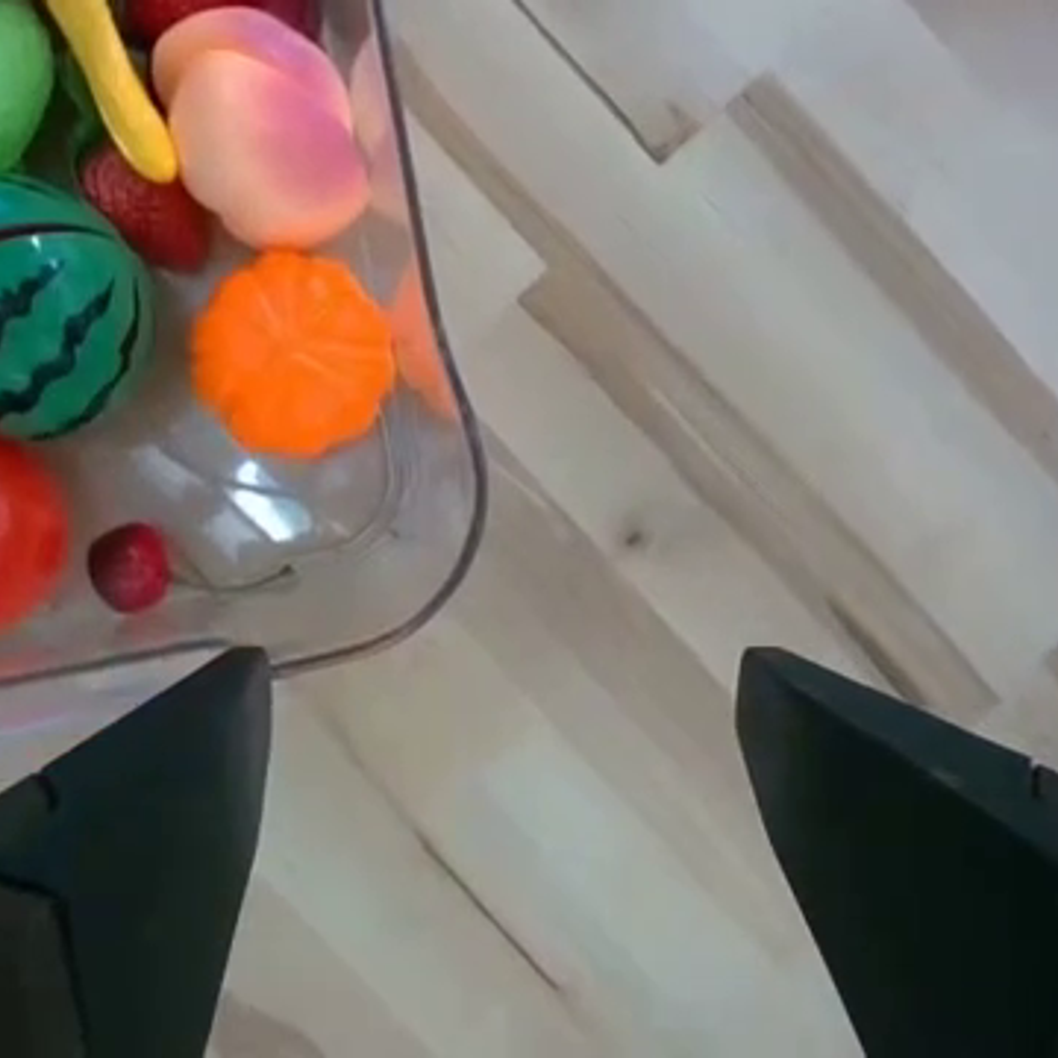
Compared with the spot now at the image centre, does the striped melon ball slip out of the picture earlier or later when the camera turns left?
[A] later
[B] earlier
A
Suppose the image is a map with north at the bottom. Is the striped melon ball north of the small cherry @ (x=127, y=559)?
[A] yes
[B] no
B
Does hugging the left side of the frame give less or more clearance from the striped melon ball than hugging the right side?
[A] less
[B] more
A
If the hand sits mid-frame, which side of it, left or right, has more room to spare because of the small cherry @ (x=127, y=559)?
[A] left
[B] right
B
